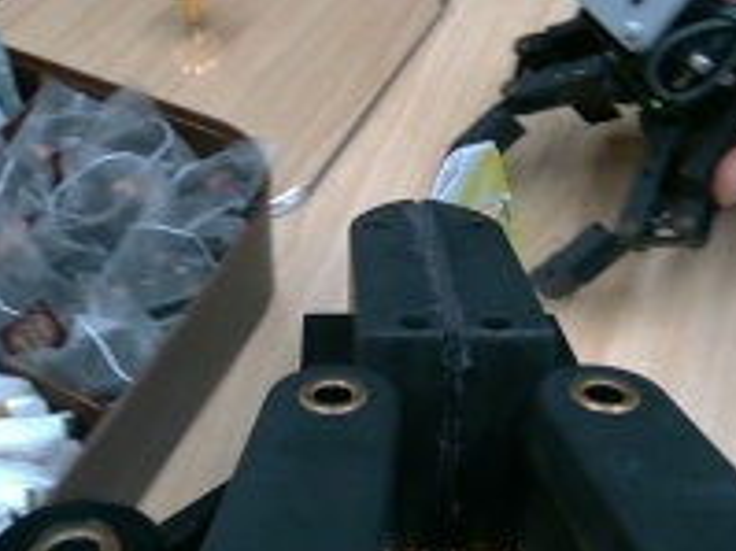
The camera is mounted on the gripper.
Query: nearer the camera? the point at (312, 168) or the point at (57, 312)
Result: point at (57, 312)
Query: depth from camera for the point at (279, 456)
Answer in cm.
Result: 6.9
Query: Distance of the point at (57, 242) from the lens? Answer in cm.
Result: 28.1
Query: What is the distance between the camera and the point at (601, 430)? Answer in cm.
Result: 7.3
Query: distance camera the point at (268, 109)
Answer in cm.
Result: 43.0
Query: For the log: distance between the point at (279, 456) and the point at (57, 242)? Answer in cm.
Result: 23.6
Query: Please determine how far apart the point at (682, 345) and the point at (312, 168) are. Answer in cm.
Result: 19.3
